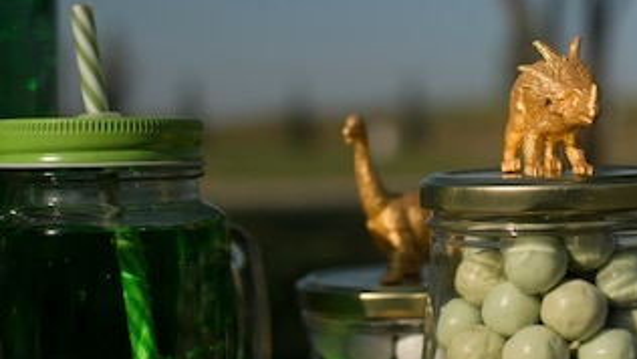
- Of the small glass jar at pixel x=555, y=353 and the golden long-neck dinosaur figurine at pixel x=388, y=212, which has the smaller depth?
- the small glass jar
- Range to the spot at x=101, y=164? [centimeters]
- 65.4 cm
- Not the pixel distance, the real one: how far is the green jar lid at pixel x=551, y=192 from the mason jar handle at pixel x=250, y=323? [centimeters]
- 17.9 cm
